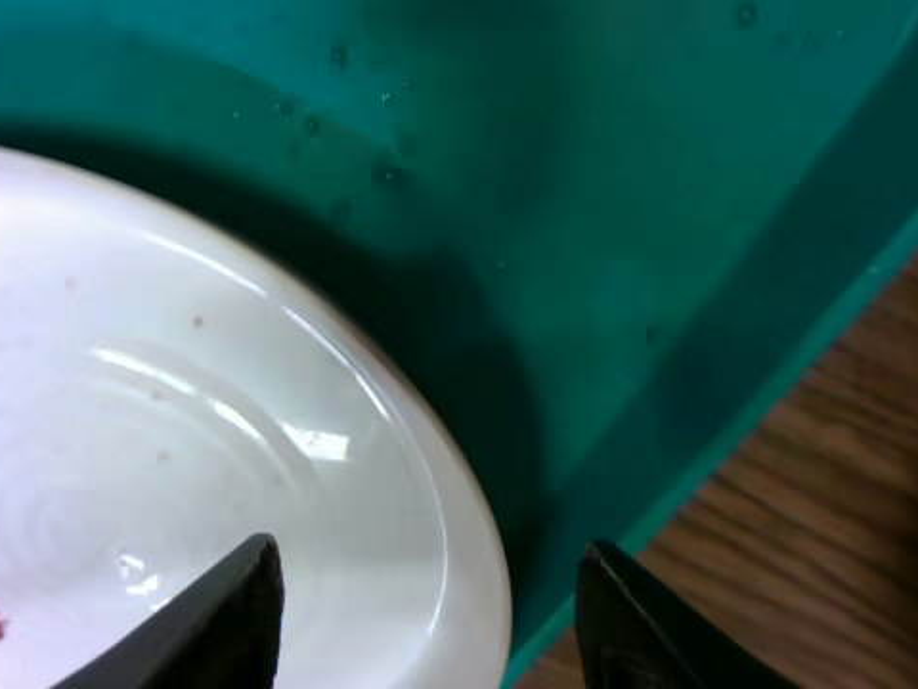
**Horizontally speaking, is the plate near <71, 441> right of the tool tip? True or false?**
False.

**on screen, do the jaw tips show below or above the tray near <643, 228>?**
Below.

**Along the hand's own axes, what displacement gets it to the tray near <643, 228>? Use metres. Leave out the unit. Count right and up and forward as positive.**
0.037, 0.044, 0.034

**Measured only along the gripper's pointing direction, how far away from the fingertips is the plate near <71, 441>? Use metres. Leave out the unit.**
0.033

